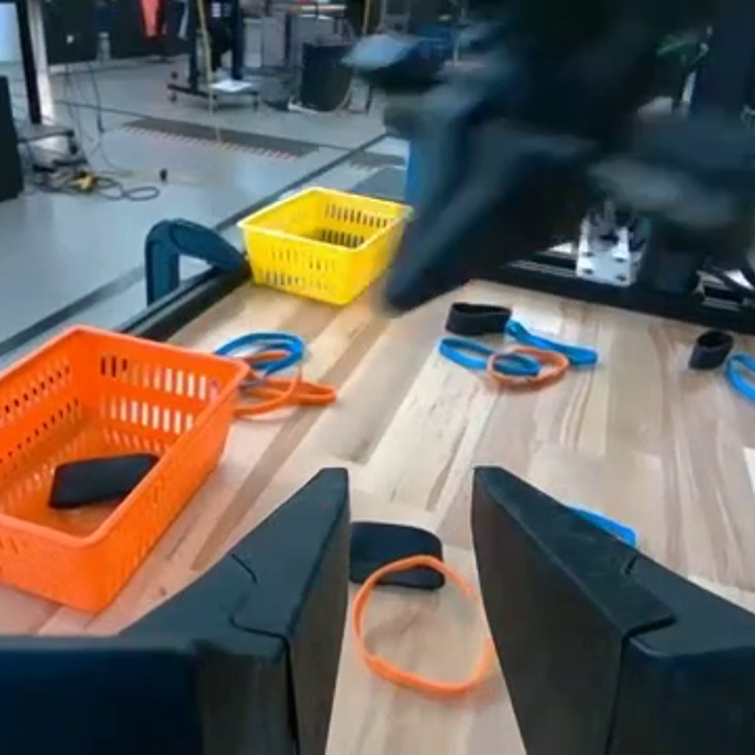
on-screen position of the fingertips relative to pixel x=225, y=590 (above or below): above
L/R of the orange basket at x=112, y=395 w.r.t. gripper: left
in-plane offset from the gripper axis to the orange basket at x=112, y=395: 15.5 cm to the left, then 8.8 cm down
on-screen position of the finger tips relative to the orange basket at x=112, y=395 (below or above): below
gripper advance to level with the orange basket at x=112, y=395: 27.7 cm
